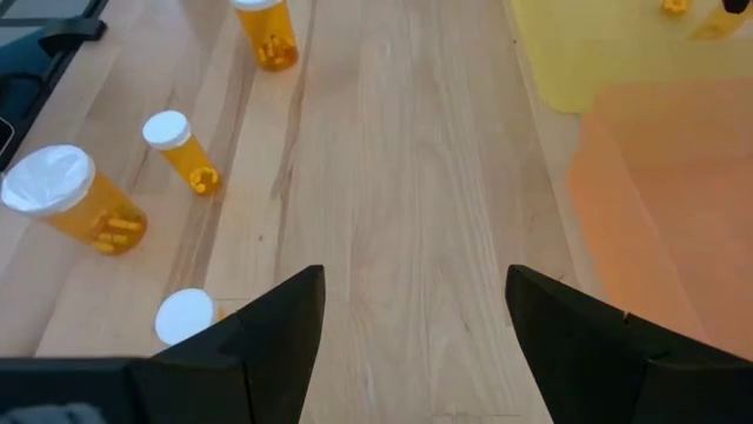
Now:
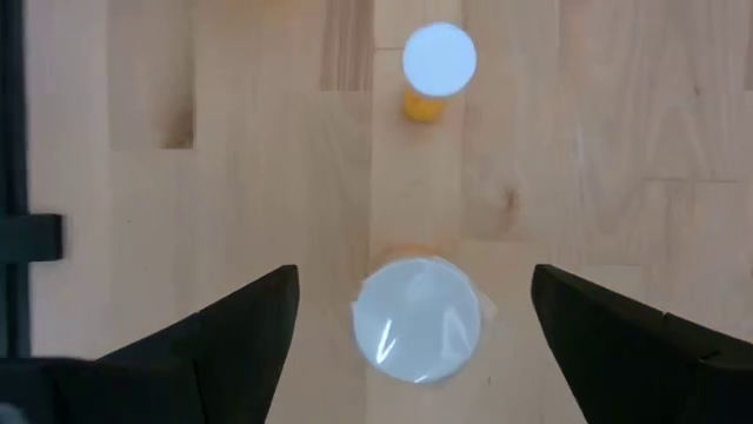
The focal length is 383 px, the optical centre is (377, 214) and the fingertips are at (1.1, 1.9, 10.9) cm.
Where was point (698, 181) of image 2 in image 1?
[484, 416]
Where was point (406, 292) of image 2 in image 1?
out of view
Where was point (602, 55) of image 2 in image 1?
[386, 301]
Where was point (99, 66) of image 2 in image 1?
out of view
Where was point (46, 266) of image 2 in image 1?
out of view
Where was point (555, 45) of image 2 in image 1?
[348, 293]
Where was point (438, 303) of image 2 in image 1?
out of view
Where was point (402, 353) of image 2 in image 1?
out of view
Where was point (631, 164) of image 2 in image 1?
[418, 399]
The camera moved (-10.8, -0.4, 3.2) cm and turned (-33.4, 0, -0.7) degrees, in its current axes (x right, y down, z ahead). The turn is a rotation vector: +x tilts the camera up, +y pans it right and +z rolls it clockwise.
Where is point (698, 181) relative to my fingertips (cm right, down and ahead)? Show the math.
Match in image 1: (484, 416)
Lens distortion: small
With the camera's turn undone = (484, 416) rotated by (33.4, 0, 0.7) degrees = (471, 178)
Shift in x = 471 − 698 = -227 px
Pixels from centre = 471 − 377 = 94 px
Depth = (focal length × move right − pixels from centre × move ahead) ÷ shift = (383 × (-10.8) − 94 × 3.2) ÷ (-227) = (-4136.4 − 300.8) ÷ (-227) = -4437.2 ÷ (-227) = 19.5 cm
Right of the camera ≈ 16.5 cm
Down from the camera ≈ -1.7 cm
From the fingertips = (right, down, depth) − fingertips = (16.5, -1.7, 19.5) − (1.1, 1.9, 10.9) = (15.4, -3.6, 8.6) cm
Between the fingers? no
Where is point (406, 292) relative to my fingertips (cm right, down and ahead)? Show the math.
Match in image 1: out of view, so can't triangulate
Estimated depth ≈ 13.7 cm
Right of the camera = (x − centre x) × depth ÷ focal length = (406 − 377) × 13.7 ÷ 383 = 1.0 cm
Down from the camera = (y − centre y) × depth ÷ focal length = (292 − 214) × 13.7 ÷ 383 = 2.8 cm
From the fingertips = (right, down, depth) − fingertips = (1.0, 2.8, 13.7) − (1.1, 1.9, 10.9) = (-0.1, 0.9, 2.8) cm
Between the fingers? no
